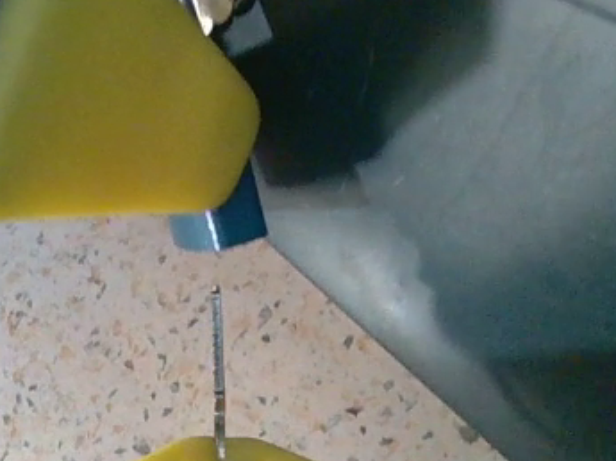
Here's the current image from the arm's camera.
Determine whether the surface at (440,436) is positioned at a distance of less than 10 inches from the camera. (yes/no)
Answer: Yes.
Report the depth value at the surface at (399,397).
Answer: 150 millimetres.
